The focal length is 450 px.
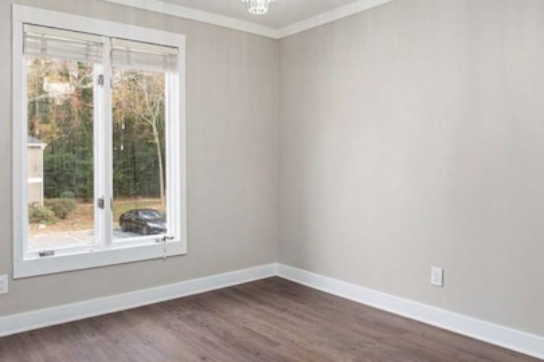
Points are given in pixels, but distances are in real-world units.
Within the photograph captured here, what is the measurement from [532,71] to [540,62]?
67mm

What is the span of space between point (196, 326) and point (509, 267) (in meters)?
2.17

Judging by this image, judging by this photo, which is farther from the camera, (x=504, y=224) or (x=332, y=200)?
(x=332, y=200)

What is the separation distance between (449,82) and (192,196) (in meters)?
2.29

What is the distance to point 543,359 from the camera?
293cm

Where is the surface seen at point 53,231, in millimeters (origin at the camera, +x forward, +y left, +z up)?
(3281, 1676, -385)

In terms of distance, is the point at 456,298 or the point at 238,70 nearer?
the point at 456,298

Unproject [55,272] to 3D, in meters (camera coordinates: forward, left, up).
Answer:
(3.22, 1.62, -0.69)

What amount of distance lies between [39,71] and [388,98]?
275 centimetres

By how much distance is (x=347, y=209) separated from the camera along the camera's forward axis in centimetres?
408

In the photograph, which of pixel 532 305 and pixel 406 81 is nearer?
pixel 532 305

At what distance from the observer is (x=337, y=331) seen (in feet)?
10.8

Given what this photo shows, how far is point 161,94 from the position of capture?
390cm

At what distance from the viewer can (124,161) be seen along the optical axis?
144 inches

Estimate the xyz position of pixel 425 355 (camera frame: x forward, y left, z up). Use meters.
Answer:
(2.96, -0.95, -1.10)

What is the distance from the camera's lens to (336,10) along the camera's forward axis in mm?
4044

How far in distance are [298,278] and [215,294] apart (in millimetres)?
893

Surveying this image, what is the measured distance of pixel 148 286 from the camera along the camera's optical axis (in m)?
3.76

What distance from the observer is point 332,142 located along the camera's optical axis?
4189 millimetres

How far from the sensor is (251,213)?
454cm

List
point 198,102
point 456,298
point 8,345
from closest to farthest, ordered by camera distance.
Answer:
point 8,345, point 456,298, point 198,102

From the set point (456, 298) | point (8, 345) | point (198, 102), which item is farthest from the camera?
point (198, 102)

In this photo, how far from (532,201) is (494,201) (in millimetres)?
219
